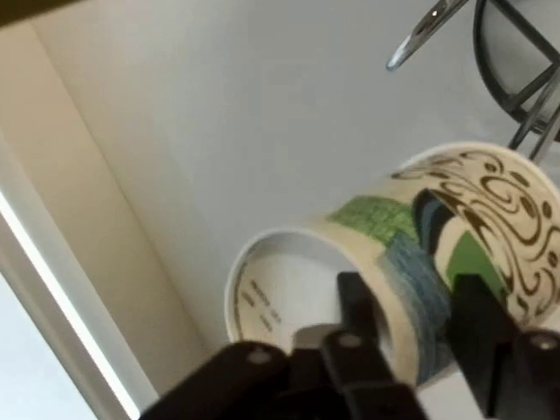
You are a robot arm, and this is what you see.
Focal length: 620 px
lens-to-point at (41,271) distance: 78.7 centimeters.
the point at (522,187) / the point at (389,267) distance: 6.3 centimeters.
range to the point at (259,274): 19.4 centimeters.
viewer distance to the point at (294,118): 59.6 centimeters.
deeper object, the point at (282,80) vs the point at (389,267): The point at (282,80).
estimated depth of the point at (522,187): 19.5 centimeters.
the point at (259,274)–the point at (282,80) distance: 41.2 centimeters.
